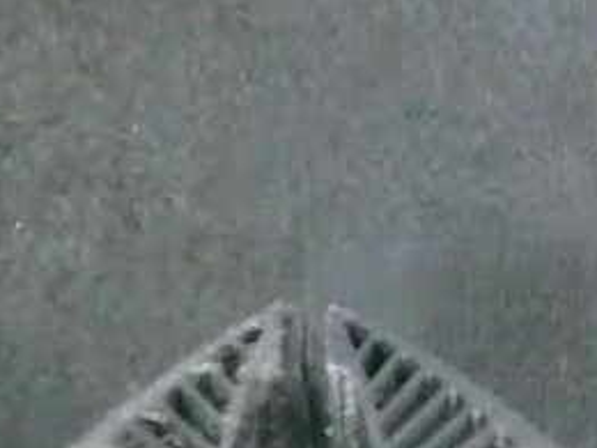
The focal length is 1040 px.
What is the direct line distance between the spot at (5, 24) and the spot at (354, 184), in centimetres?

6.9 centimetres

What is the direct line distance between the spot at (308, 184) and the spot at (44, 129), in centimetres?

4.7 centimetres

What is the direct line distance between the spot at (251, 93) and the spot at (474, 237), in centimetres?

4.8 centimetres

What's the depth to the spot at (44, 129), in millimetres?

187 millimetres

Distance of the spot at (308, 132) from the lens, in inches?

7.3 inches

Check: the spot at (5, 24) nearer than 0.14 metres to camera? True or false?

false

